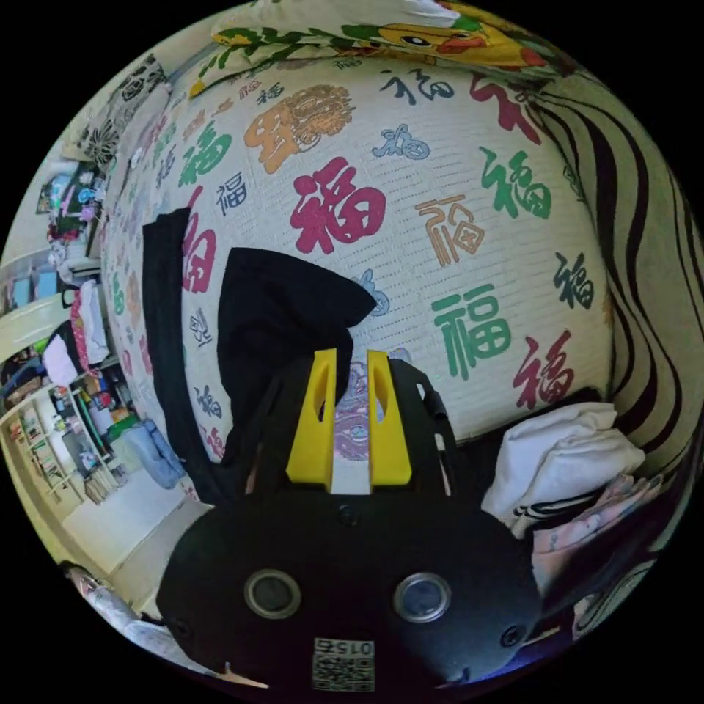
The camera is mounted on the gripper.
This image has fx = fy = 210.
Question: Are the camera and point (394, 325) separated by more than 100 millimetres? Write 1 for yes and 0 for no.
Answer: 1

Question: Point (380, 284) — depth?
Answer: 188 millimetres

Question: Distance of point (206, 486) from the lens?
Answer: 417 millimetres

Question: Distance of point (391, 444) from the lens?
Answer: 69 millimetres

